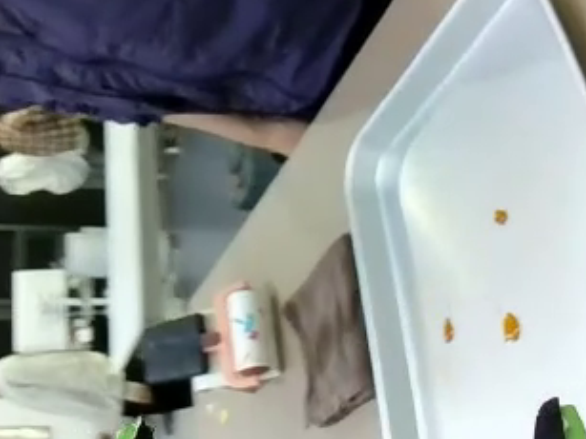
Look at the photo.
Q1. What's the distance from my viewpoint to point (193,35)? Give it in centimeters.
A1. Around 68.1 centimeters.

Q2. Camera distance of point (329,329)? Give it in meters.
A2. Around 0.707 meters.

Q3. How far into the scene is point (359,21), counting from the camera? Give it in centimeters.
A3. Around 72.8 centimeters.

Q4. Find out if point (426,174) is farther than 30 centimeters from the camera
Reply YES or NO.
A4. YES.

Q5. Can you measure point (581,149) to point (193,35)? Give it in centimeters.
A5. Around 41.9 centimeters.

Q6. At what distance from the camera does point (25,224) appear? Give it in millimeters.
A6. Around 6465 millimeters.

